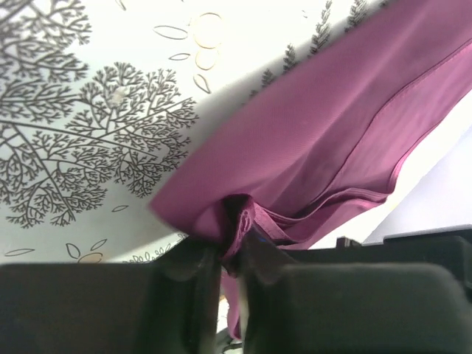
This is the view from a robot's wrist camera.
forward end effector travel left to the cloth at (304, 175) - 3cm
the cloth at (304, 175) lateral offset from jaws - right 5cm
